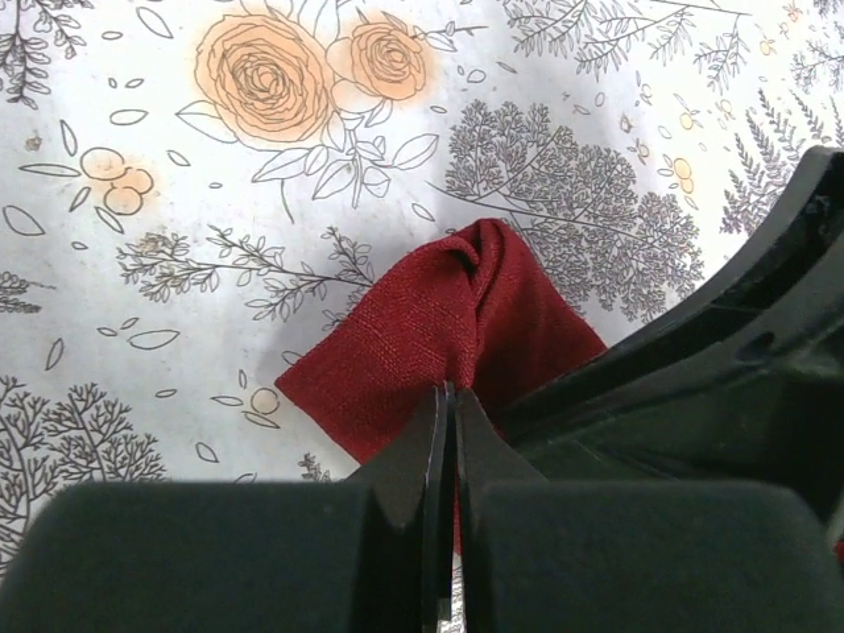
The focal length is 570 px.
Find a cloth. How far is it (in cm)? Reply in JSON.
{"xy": [463, 319], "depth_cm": 15.7}
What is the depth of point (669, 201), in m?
0.246
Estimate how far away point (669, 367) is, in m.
0.134
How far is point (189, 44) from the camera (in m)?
0.153
